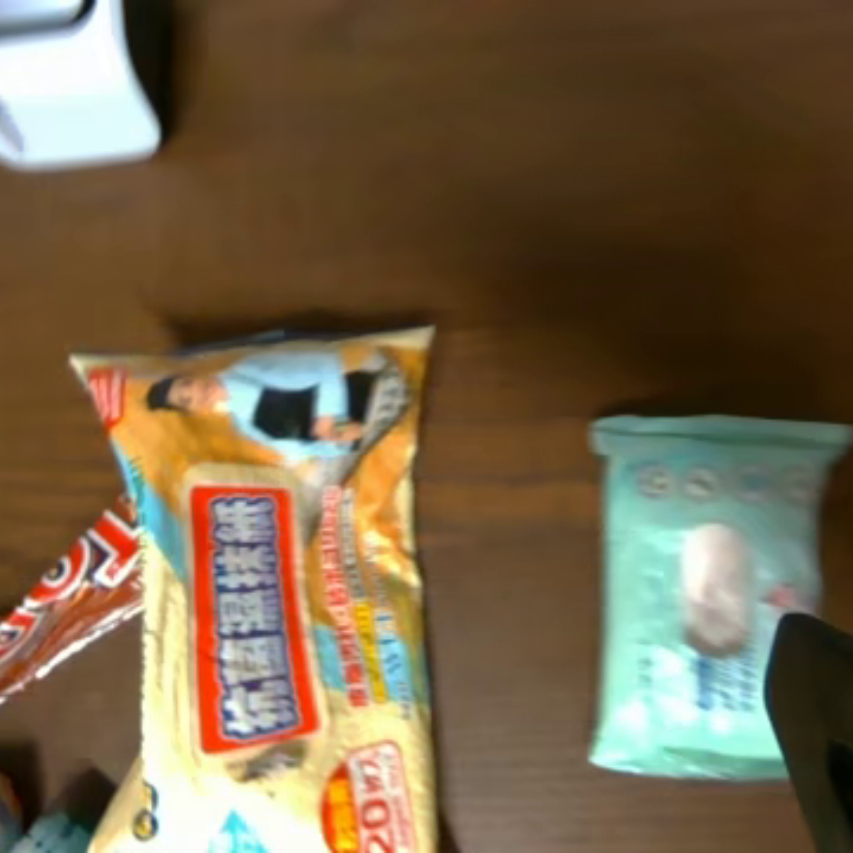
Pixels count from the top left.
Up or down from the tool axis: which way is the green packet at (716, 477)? It's down.
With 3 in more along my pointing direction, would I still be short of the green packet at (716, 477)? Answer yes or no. Yes
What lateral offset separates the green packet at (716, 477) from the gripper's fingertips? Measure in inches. Maybe 5.0 in right.
